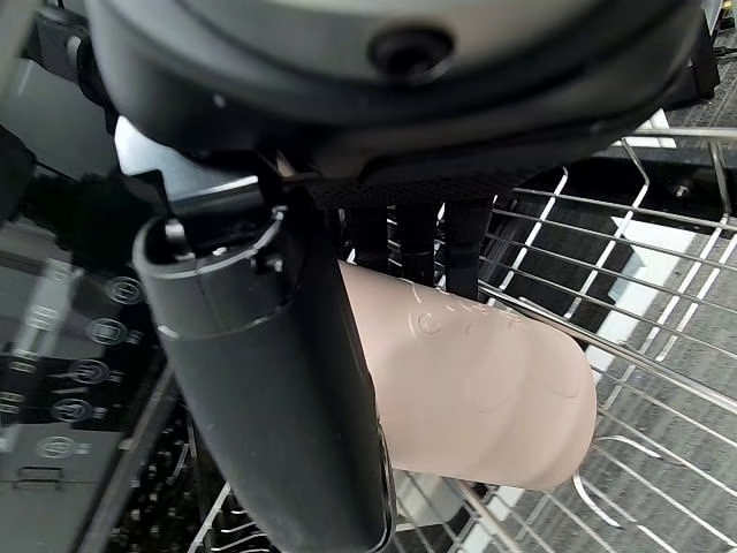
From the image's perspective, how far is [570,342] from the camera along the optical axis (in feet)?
0.49

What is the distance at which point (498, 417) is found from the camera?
0.12m

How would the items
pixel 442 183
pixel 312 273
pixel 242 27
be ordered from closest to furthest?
pixel 242 27 < pixel 312 273 < pixel 442 183

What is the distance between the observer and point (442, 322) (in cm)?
11.8

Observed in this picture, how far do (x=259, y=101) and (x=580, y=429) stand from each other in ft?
0.52

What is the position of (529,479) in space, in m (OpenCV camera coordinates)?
(0.062, 0.073, 0.133)

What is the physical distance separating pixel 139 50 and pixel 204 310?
3.4 centimetres

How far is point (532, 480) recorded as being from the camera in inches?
5.27

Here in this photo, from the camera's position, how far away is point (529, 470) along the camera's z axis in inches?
5.17

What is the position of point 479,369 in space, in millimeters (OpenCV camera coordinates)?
(39, 28, 121)

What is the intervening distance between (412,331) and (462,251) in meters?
0.05

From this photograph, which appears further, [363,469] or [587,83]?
[363,469]

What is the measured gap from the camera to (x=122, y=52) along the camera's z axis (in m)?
0.04

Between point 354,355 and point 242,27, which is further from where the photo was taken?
point 354,355

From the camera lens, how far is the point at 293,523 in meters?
0.08

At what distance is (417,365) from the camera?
0.368ft

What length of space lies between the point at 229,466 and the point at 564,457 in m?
0.13

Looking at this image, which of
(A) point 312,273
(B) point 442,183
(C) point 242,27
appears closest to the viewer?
(C) point 242,27

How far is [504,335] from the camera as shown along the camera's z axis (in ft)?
0.42

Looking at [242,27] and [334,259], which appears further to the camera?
[334,259]

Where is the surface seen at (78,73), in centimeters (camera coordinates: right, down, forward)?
(-12.7, -9.5, 15.2)

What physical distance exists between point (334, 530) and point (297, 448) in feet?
0.09
